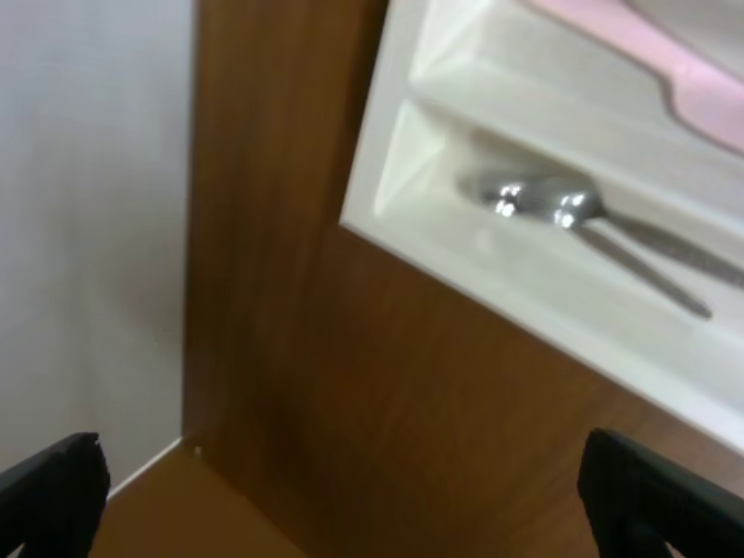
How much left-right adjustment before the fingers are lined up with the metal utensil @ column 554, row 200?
Right by 12 cm.

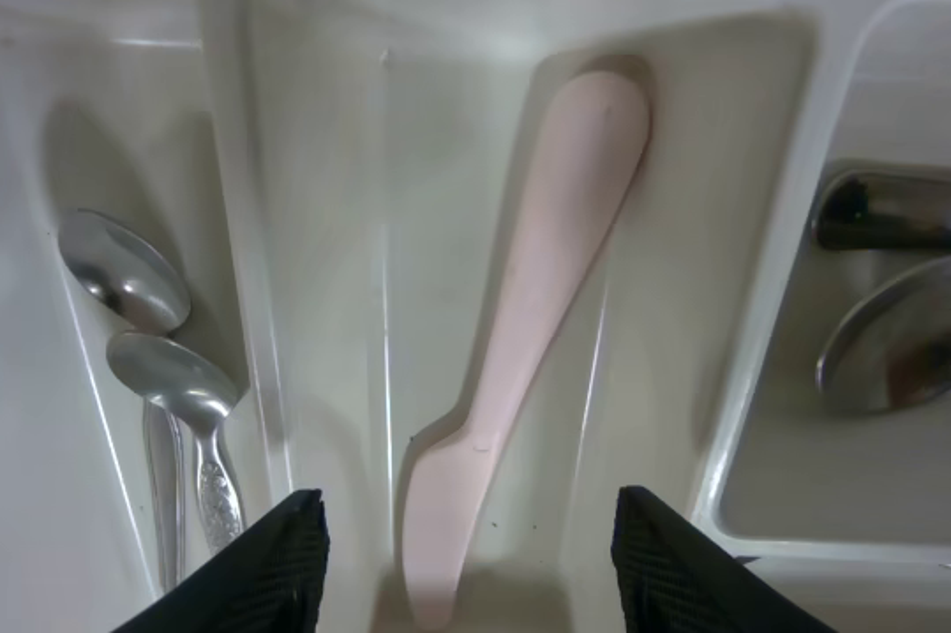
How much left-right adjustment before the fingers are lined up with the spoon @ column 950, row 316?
Right by 10 cm.

